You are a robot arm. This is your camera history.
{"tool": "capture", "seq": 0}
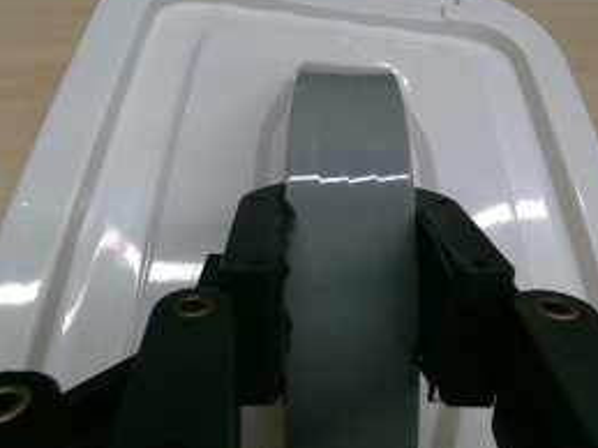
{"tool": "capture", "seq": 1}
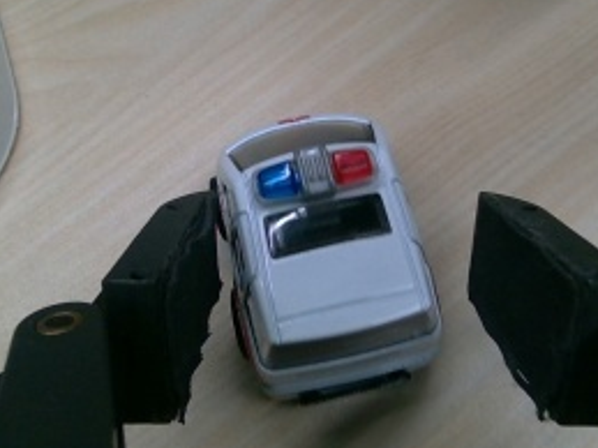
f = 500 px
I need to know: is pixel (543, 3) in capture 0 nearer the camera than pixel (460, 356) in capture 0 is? no
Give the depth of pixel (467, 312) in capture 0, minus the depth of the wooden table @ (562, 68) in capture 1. -2.6 in
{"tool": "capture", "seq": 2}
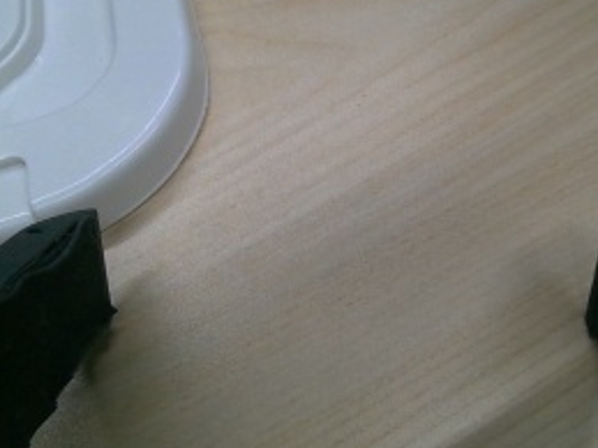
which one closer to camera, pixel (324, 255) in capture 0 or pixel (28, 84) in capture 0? pixel (324, 255) in capture 0
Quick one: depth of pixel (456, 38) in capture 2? about 5.0 in
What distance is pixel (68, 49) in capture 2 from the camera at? about 4.6 in
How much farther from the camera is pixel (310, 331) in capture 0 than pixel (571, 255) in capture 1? 0.8 in
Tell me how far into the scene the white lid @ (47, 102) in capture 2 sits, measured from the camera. about 4.4 in
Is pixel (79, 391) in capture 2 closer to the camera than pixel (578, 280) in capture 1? no
